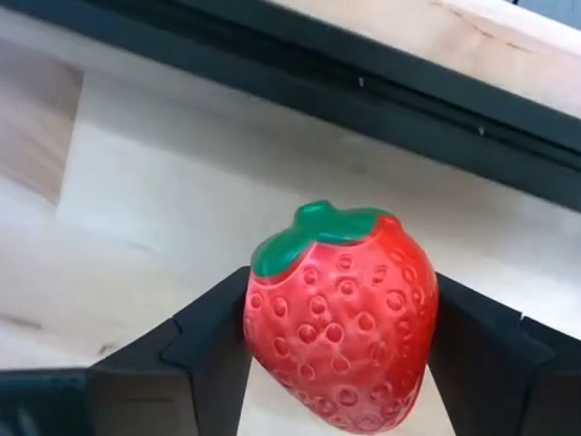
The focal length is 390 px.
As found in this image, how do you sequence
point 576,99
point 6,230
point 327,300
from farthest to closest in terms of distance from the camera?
point 6,230
point 576,99
point 327,300

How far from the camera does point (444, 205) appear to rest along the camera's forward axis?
0.112m

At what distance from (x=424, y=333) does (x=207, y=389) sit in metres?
0.041

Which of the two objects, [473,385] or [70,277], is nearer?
[473,385]

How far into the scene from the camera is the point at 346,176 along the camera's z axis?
0.365ft

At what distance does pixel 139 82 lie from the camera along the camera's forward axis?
10.8 cm

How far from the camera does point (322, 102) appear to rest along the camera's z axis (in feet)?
0.307

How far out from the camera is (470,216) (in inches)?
4.43

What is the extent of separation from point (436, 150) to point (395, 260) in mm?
40

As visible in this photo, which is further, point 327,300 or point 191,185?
point 191,185

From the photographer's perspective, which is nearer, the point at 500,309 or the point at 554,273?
the point at 500,309

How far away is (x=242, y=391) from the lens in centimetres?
8.9

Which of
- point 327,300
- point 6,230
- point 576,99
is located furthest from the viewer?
point 6,230

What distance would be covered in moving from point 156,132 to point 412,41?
72 mm

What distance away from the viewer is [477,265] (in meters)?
0.116

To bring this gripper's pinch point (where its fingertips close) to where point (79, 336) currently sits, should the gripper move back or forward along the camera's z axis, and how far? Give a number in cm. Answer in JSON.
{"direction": "forward", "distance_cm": 2.1}

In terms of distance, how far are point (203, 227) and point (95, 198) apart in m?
0.033

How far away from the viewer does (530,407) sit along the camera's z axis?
0.059m

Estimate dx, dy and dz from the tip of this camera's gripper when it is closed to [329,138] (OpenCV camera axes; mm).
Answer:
(-4, -40, 0)

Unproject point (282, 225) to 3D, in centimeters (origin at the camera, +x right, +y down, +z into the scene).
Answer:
(-0.2, 0.2, 11.6)

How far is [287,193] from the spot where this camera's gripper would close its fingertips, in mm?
30

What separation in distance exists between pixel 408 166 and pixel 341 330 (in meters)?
0.057

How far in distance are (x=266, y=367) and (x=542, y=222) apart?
0.090 metres

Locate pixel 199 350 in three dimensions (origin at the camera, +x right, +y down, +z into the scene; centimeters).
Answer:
(-1.4, 2.1, 6.2)

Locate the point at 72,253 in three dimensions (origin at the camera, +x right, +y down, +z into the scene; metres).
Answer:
(-0.067, 0.011, 0.122)

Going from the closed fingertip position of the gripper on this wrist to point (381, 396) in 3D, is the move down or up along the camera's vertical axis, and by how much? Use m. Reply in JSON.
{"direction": "down", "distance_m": 0.017}

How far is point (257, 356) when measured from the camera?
8.0 cm
